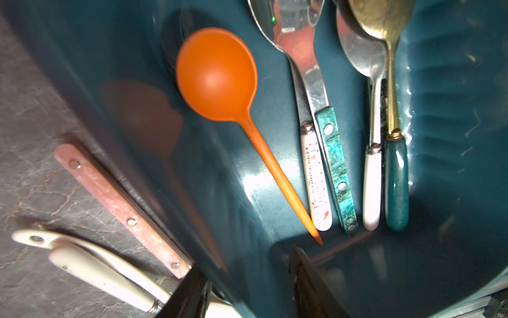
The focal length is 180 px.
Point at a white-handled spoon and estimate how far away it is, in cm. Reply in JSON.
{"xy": [316, 179], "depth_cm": 12.7}
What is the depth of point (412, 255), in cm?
14.0
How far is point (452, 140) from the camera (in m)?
0.116
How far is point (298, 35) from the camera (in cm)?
9.4
